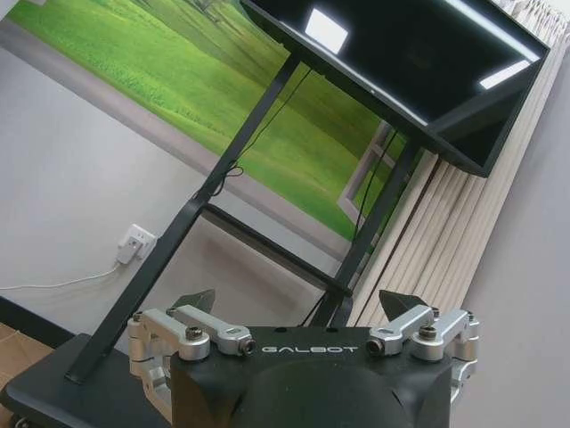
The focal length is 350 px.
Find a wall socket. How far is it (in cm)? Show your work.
Location: (137, 242)
Edge pixels: (123, 263), (145, 231)
Size in the image = √((145 - 123)² + (263 - 231)²) = 39 px
Real size ≈ 12.0 cm
Distance from the camera = focal length · real size / size in the image = 350 · 12.0 / 39 = 107.7 cm
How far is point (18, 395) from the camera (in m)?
0.635
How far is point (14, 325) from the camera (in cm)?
101.1
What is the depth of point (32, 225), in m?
1.049
